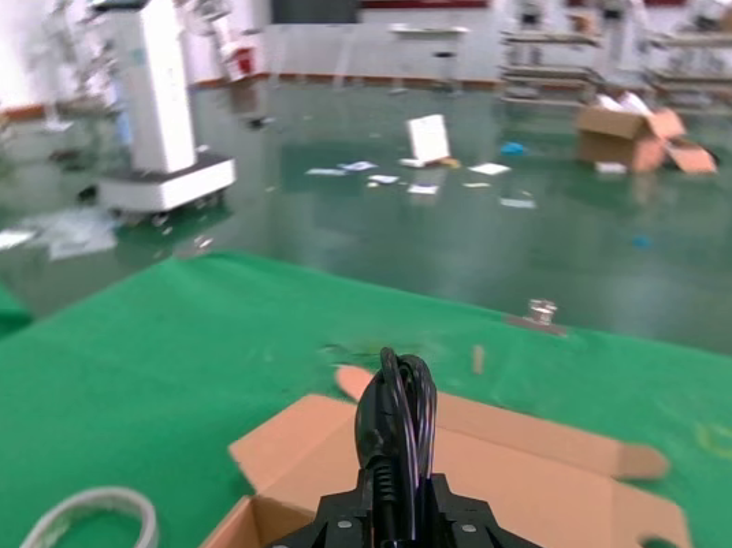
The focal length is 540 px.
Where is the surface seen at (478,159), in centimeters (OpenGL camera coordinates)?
(90.7, 92.7, -435.5)

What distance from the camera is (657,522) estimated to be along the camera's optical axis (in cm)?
37.2

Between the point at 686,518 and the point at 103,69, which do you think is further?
the point at 103,69

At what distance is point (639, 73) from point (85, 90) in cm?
603.4

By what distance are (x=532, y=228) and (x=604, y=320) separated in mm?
983

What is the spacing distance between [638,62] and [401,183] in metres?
3.957

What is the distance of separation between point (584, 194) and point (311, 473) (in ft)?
11.866

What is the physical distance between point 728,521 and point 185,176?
290.9 cm

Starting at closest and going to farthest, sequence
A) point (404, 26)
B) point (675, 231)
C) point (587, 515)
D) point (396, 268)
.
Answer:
point (587, 515)
point (396, 268)
point (675, 231)
point (404, 26)

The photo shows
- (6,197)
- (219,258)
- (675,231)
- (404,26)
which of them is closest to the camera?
(219,258)

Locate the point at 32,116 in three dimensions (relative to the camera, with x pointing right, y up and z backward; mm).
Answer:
(-3386, 1594, -5473)

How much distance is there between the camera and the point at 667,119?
360.4 cm

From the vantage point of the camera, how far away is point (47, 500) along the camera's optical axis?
0.417m

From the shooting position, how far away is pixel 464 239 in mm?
2917

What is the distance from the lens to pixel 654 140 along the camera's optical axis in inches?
144.75

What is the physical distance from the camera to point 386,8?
23.102 ft

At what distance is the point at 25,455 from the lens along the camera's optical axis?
0.461m

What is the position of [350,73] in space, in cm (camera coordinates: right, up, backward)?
(-20.7, 276.5, -745.7)

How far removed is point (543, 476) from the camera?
0.429 metres

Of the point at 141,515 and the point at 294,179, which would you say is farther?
the point at 294,179

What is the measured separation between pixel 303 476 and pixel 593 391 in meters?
0.320

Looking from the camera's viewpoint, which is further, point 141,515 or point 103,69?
point 103,69

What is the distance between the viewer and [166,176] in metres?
2.871
